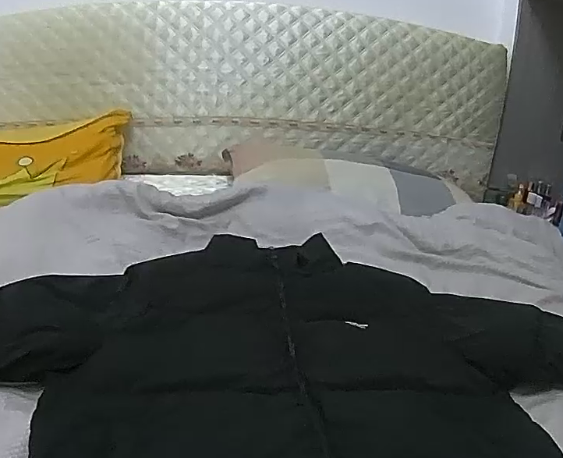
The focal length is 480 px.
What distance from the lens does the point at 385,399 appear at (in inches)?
18.65

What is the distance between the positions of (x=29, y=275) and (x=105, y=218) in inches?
7.63

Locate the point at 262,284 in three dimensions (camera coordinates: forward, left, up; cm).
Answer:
(67.6, 2.7, -7.7)

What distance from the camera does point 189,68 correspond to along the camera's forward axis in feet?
4.18

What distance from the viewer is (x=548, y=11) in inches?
50.37

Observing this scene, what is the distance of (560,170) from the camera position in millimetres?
1514

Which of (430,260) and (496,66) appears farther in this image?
(496,66)

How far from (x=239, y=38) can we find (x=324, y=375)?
1.03m

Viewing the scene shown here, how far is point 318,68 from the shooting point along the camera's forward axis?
130.3 centimetres

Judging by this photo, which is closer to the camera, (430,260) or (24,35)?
(430,260)

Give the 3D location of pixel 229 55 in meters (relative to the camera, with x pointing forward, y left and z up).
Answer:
(1.276, 0.132, 0.484)

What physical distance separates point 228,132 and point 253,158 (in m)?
0.17

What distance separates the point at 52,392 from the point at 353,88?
113.9cm

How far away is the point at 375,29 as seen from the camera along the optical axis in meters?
1.27

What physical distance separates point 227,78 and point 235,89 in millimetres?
39

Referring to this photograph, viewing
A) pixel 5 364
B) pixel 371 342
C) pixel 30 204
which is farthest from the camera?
pixel 30 204

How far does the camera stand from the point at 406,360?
1.800 feet

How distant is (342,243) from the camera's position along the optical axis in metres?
0.92

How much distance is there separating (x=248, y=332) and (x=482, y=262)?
577 mm

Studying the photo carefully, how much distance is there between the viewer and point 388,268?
0.87 metres

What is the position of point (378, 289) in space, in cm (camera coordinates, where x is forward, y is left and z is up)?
(69.8, -14.3, -8.5)

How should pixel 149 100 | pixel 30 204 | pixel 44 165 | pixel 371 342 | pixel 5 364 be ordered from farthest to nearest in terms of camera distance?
pixel 149 100 > pixel 44 165 > pixel 30 204 > pixel 371 342 > pixel 5 364

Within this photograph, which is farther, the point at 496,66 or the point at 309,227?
the point at 496,66
